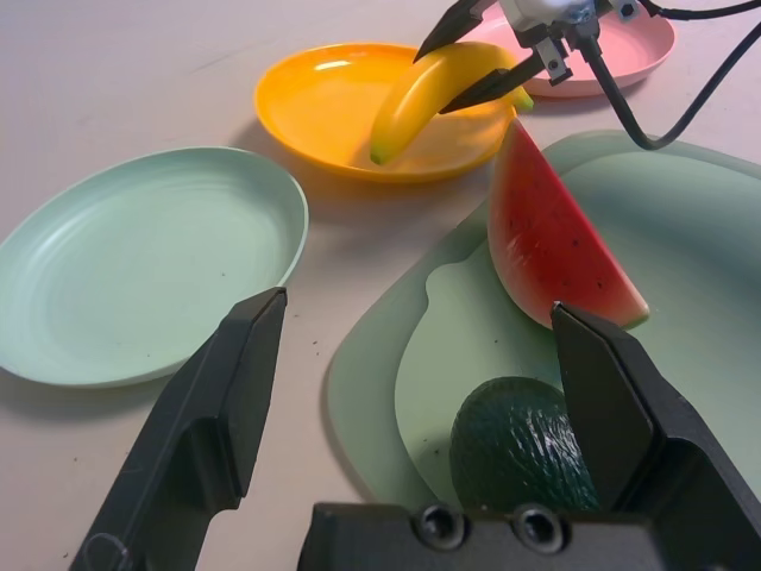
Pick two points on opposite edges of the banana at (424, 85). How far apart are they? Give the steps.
Physical size ~ 3.4 cm
Opposite edges: (410, 66), (441, 106)
Apparent size = sqrt((441 - 410)**2 + (106 - 66)**2) = 51 px
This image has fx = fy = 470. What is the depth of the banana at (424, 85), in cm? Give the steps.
Distance from the camera = focal length * physical size / apparent size = 470 * 3.4 / 51 = 31.3 cm
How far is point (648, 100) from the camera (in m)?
0.366
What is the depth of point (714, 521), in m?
0.071
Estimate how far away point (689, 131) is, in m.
0.337
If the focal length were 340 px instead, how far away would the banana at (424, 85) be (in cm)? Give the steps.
Distance from the camera = focal length * physical size / apparent size = 340 * 3.4 / 51 = 22.7 cm
